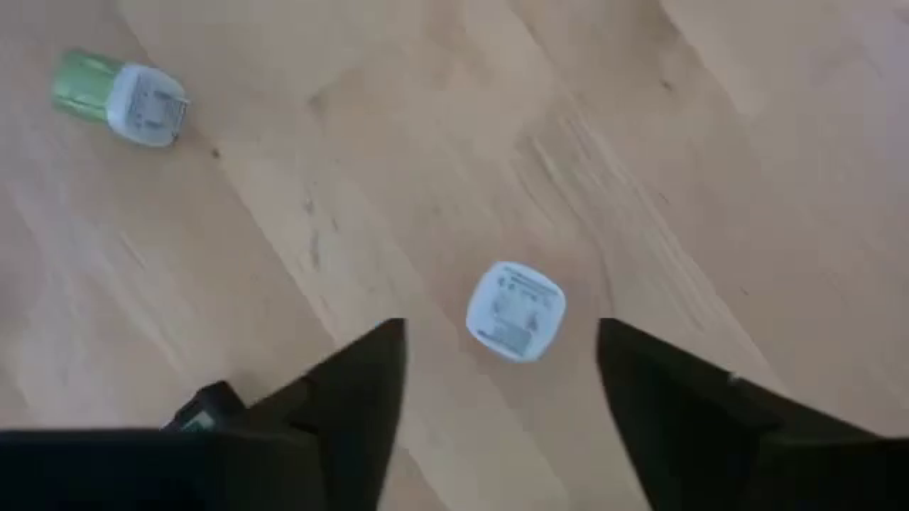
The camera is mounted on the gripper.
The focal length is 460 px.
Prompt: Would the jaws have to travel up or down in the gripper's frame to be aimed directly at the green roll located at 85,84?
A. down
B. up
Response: B.

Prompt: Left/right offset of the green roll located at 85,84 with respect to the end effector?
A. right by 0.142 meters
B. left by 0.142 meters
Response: B.

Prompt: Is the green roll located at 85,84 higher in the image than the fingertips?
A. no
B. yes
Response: B.

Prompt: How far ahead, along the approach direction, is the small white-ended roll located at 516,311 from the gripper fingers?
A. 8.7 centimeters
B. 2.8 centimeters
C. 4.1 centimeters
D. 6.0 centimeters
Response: C.

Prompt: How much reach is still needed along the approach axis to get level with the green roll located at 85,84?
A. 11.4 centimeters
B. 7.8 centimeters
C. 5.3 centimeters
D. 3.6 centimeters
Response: B.

